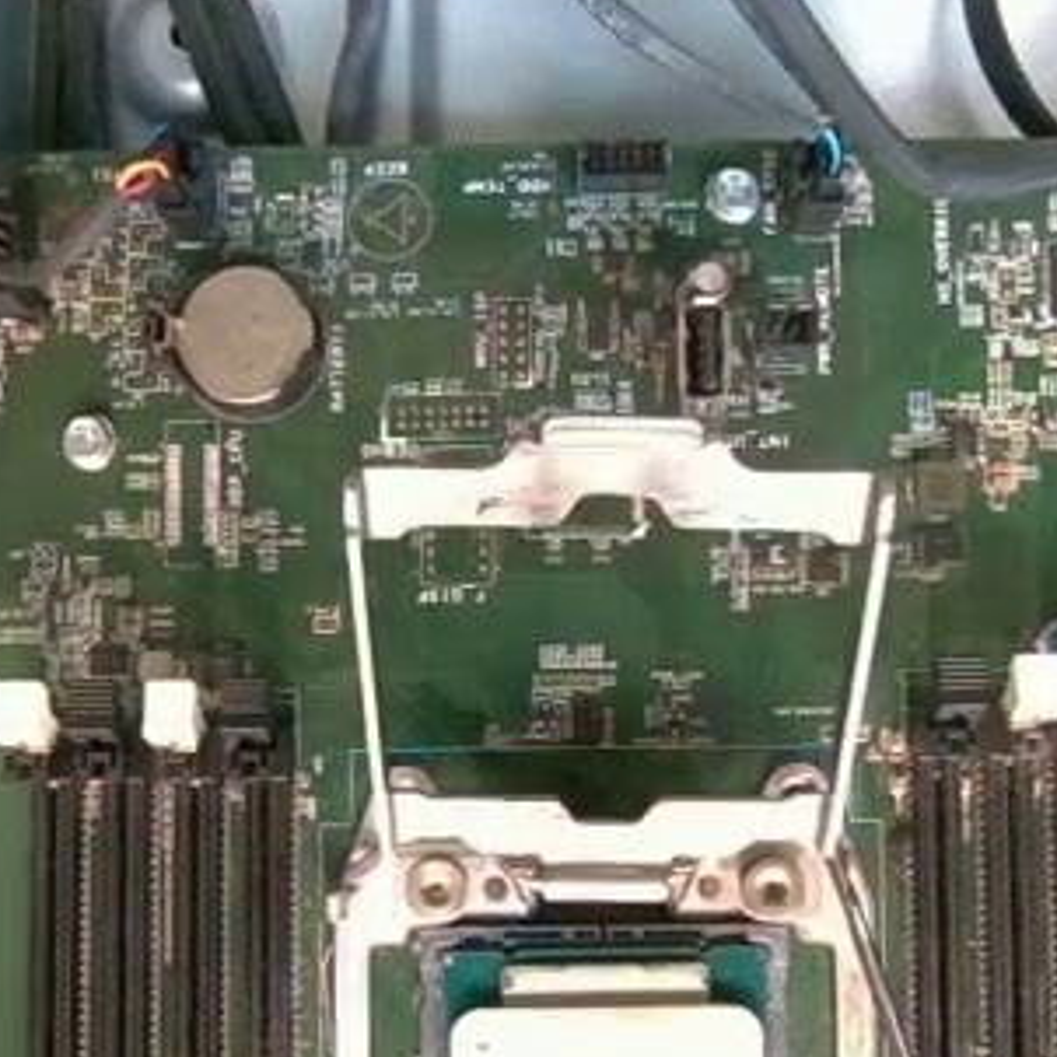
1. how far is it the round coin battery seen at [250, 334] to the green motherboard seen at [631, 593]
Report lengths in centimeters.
6.6cm
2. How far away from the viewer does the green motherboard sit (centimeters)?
20.1cm
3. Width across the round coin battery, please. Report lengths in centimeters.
2.1cm
